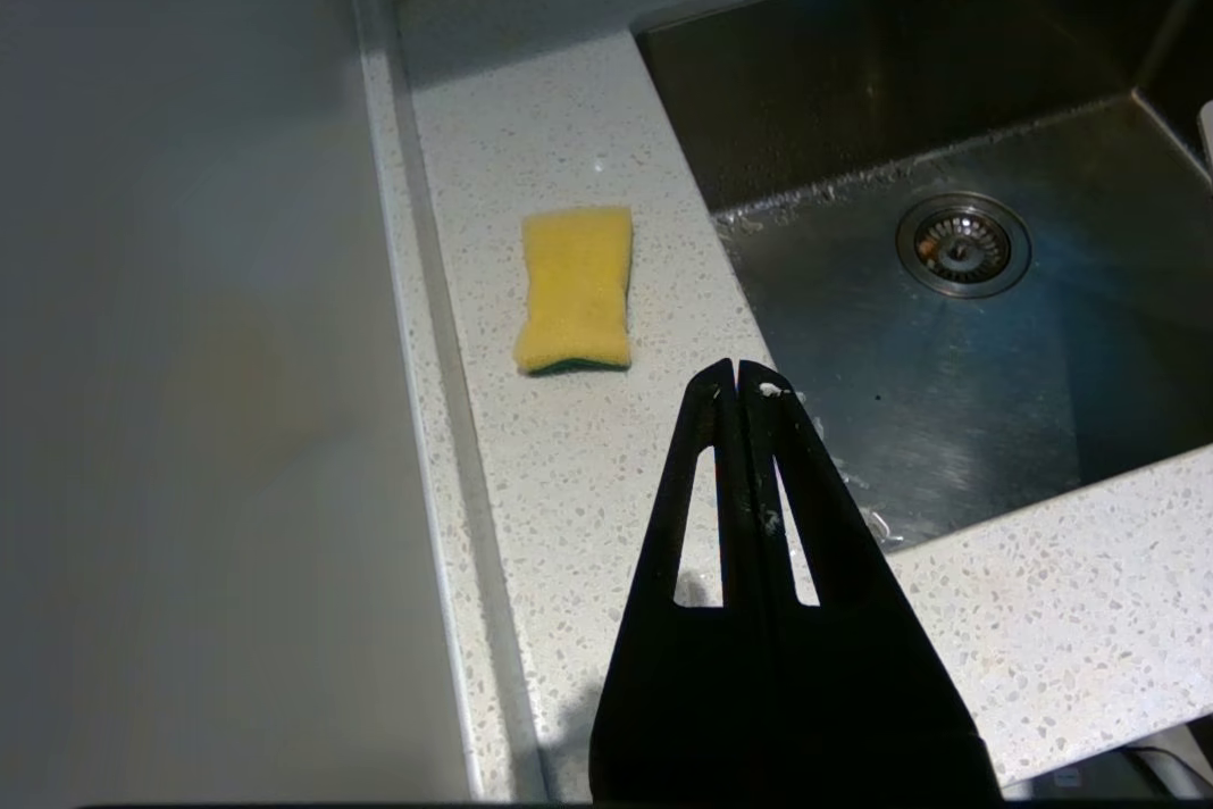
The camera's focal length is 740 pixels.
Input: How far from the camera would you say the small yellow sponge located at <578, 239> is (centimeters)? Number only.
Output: 39
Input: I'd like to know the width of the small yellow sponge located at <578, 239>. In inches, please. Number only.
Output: 2
